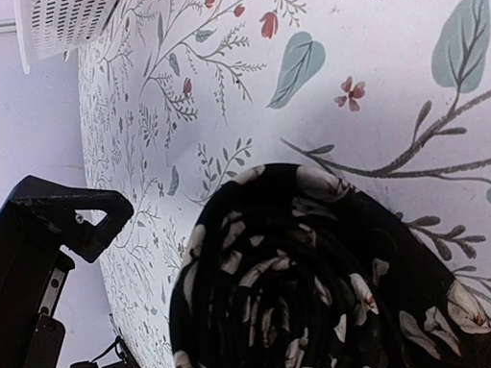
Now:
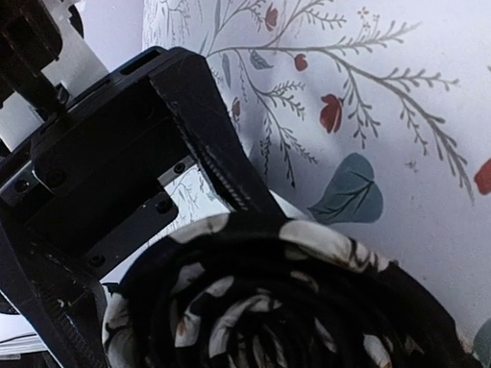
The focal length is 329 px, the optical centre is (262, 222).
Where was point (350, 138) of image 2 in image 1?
[287, 28]
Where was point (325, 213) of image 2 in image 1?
[282, 96]
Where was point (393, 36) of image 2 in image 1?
out of view
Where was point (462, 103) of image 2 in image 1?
out of view
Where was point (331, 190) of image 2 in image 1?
[283, 74]
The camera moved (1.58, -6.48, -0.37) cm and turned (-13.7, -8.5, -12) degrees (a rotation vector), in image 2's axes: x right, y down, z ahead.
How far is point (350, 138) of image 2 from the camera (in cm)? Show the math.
In image 1: (287, 28)
Lens distortion: too large to triangulate
Depth by eye ≈ 8.6 cm
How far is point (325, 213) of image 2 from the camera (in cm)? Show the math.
In image 1: (282, 96)
Lens distortion: too large to triangulate
Depth by eye ≈ 10.1 cm
